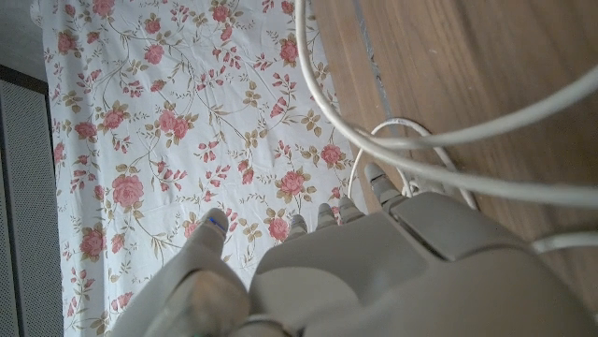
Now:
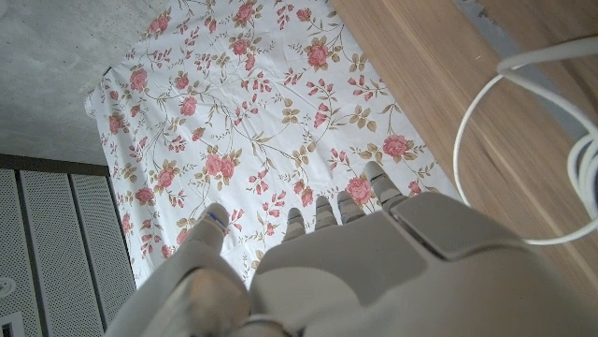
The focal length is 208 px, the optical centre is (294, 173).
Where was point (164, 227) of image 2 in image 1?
[102, 167]
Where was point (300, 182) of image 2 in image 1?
[245, 161]
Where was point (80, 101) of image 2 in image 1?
[26, 1]
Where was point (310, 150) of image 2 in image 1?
[261, 136]
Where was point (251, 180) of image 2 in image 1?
[201, 147]
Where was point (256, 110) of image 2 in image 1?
[221, 82]
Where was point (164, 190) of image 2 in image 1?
[109, 131]
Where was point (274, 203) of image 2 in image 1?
[217, 174]
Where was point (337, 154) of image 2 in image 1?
[283, 147]
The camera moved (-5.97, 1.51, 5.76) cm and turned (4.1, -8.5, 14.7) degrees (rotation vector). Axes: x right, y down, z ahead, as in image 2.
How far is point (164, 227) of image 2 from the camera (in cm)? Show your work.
Match in image 1: (102, 167)
Lens distortion: small
Without the rotation = (102, 167) rotated by (-4.1, 8.5, -14.7) degrees = (157, 222)
Shift in x = 157 - 164 = -7 px, too small to triangulate
Depth by eye ≈ 59.7 cm
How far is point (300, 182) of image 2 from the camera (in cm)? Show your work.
Match in image 1: (245, 161)
Lens distortion: small
Without the rotation = (245, 161) rotated by (-4.1, 8.5, -14.7) degrees = (277, 185)
Shift in x = 277 - 300 = -23 px
Pixels from centre = 277 - 294 = -17 px
Depth = (focal length × move right - pixels from centre × move ahead) / shift = (208 × (-5.97) - (-17) × 5.76) / (-23) = (-1241.76 - (-97.92)) / (-23) = -1143.84 / (-23) = 49.7 cm
